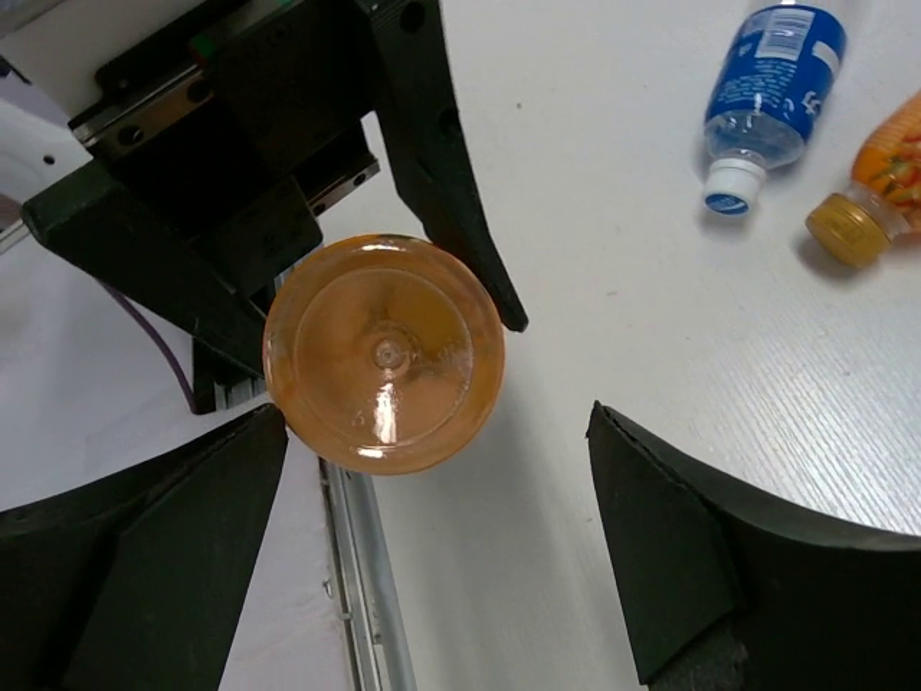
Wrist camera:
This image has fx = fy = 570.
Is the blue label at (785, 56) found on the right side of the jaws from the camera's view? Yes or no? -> yes
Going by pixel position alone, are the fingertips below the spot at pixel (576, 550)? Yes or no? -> No.
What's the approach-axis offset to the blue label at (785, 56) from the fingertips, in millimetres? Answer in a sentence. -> In the gripper's forward direction, the gap from the tips to the blue label at (785, 56) measures 243mm.
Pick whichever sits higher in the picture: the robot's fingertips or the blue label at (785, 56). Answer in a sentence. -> In the picture, the blue label at (785, 56) appears higher than the robot's fingertips.
